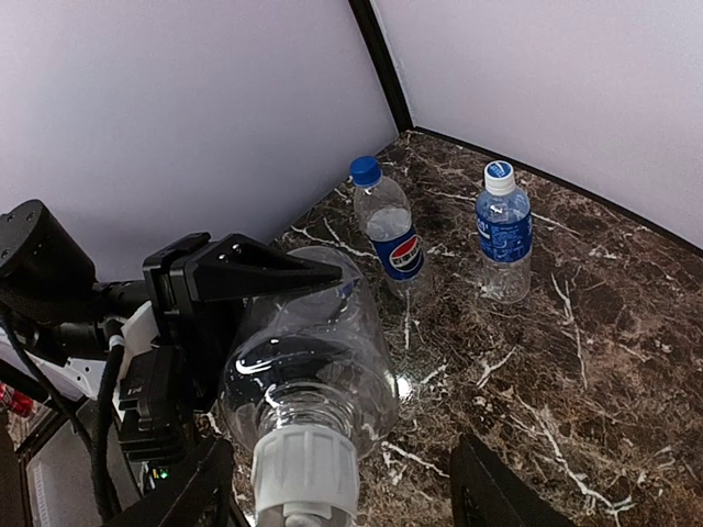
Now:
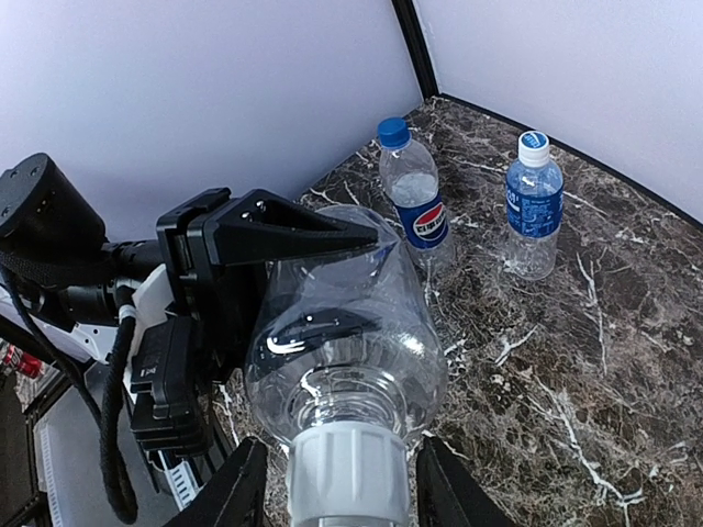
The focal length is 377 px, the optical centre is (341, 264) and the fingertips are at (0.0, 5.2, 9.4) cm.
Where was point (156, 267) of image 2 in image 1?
[142, 303]
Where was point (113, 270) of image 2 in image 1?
[103, 308]
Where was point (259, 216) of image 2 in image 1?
[235, 258]
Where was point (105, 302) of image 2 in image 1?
[96, 337]
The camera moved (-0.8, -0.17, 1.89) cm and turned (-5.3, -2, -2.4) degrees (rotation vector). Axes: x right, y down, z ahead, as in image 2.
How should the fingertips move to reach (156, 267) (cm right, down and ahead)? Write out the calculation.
Same point in image 1: (142, 303)
Lens distortion: too large to triangulate
Depth ~ 18.6 cm
Right of the camera ~ -9.9 cm
Down from the camera ~ 0.1 cm
From the fingertips = (right, down, depth) - fingertips = (-9.9, 0.1, 18.6) - (0.0, 5.2, 9.4) = (-9.9, -5.1, 9.2) cm
Between the fingers? no
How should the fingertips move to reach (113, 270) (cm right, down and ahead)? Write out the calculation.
Same point in image 1: (103, 308)
Lens distortion: too large to triangulate
Depth ~ 19.2 cm
Right of the camera ~ -13.2 cm
Down from the camera ~ 0.3 cm
From the fingertips = (right, down, depth) - fingertips = (-13.2, 0.3, 19.2) - (0.0, 5.2, 9.4) = (-13.2, -4.9, 9.8) cm
Between the fingers? no
